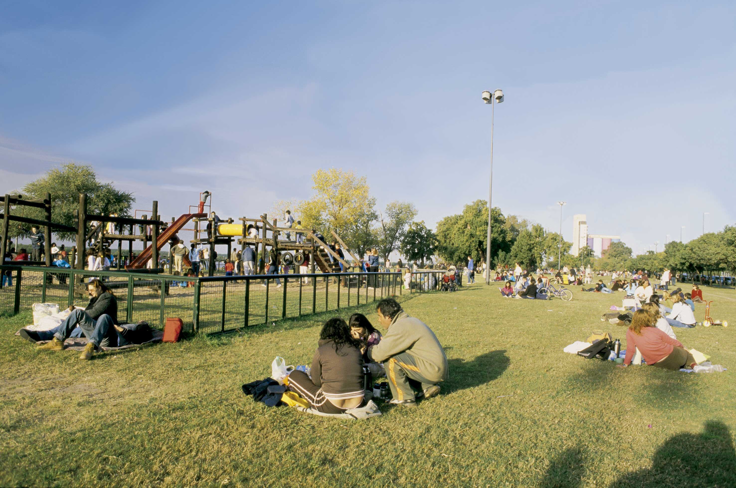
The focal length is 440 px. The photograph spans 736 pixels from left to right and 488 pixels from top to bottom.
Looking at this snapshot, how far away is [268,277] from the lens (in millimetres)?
10562

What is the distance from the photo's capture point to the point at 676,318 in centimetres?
1345

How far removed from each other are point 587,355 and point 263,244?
1906 centimetres

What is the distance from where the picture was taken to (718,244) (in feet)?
173

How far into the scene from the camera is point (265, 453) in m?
3.93

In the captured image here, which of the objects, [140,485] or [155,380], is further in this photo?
[155,380]

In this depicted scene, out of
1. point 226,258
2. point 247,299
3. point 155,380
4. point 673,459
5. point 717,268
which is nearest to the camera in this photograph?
point 673,459

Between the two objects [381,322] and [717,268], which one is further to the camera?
[717,268]

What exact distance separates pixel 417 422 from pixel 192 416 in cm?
240

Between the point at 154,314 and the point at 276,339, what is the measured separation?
274 centimetres

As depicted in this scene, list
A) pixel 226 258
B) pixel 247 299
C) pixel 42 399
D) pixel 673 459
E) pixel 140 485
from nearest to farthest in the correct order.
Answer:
pixel 140 485 < pixel 673 459 < pixel 42 399 < pixel 247 299 < pixel 226 258

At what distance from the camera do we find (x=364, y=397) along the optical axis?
533 cm

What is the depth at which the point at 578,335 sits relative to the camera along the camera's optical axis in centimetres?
1092

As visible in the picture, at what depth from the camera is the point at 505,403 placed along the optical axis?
5.50 metres

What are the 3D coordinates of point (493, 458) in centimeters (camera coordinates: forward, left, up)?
(399, -112, -192)

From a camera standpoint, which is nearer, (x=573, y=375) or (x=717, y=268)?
(x=573, y=375)

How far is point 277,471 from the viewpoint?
3.62 meters

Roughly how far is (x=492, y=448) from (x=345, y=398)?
161 cm

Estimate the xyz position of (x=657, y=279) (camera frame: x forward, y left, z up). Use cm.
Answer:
(7144, -4655, -574)

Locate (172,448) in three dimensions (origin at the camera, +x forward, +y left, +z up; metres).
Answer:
(3.93, 1.73, -1.80)

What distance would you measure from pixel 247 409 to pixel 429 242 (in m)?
63.6

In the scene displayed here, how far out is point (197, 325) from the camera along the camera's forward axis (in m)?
8.98

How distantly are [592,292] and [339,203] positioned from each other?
31.2 m
